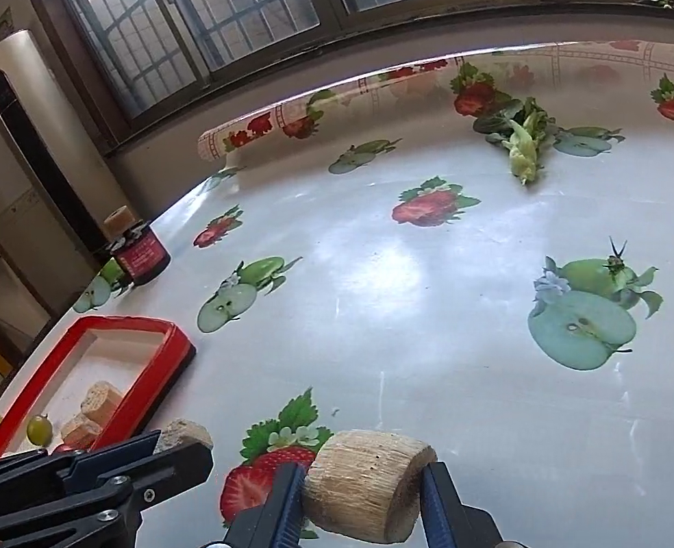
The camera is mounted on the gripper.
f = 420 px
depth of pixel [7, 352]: 1.628 metres
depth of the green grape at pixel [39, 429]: 0.289 metres
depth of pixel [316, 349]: 0.257 metres
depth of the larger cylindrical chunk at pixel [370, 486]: 0.100 metres
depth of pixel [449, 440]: 0.174 metres
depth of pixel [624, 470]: 0.128 metres
